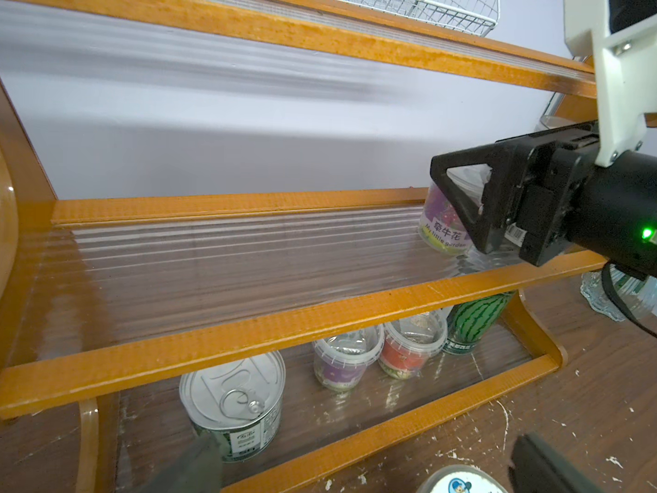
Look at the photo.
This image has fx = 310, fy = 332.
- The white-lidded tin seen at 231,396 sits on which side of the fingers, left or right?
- Left
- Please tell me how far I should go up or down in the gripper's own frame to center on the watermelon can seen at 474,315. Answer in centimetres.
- 10 cm down
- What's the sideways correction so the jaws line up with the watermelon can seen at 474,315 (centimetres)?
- 12 cm right
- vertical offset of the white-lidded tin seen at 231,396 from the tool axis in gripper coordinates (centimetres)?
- 9 cm down
